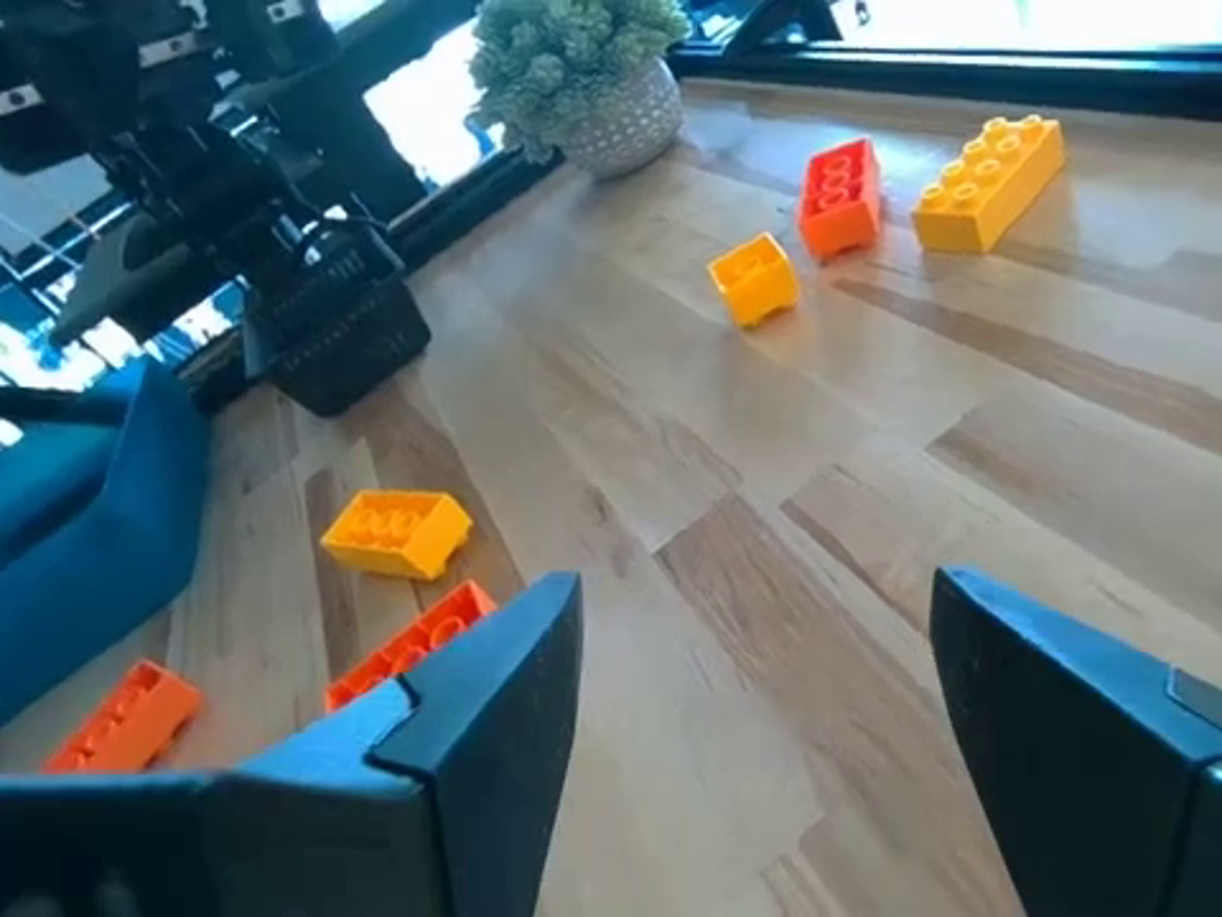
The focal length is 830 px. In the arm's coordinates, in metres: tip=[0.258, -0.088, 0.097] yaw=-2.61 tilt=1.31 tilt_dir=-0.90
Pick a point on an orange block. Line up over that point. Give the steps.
Orange block: at (126, 734)
Going straight down, the gripper lands: below the picture
Gap right in the picture ≈ -0.316 m
Gap up in the picture ≈ 0.122 m
Picture right, in the arm's axes = (cos(yaw), sin(yaw)) = (cos(-2.61), sin(-2.61)) = (-0.862, -0.507)
Picture up, in the arm's axes = (-sin(yaw), cos(yaw)) = (0.507, -0.862)
Move = gap right · picture right + gap up · picture up = -0.316 · (-0.862, -0.507) + 0.122 · (0.507, -0.862) = (0.334, 0.055) m
Goal = tip + move = (0.258, -0.088) + (0.334, 0.055) = (0.592, -0.033) m
Length of the move = √(0.334² + 0.055²) = 0.338 m
Lined up to begin with (within 0.02 m)? 0.338 ≥ 0.02, so no
